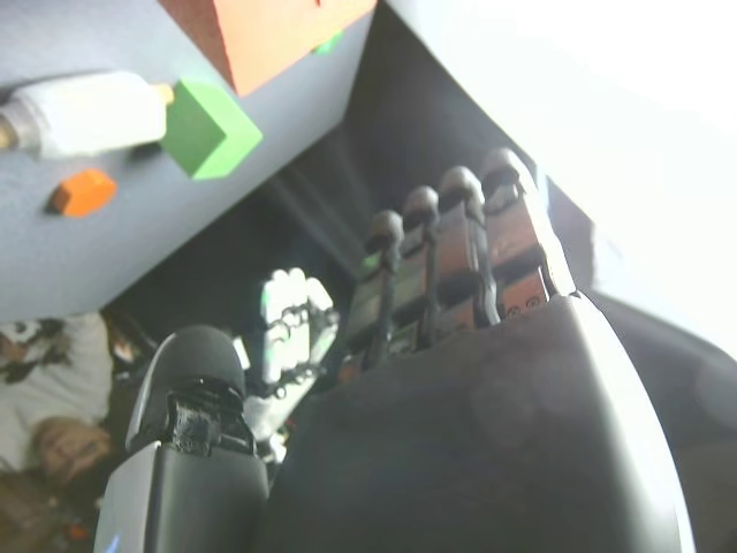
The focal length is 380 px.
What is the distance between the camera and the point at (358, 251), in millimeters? approximately 934 mm
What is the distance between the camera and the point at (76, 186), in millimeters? approximately 339 mm
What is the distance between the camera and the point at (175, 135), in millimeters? approximately 357 mm
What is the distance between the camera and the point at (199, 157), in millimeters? approximately 360 mm
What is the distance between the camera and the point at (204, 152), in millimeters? approximately 357 mm
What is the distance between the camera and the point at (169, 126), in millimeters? approximately 355 mm
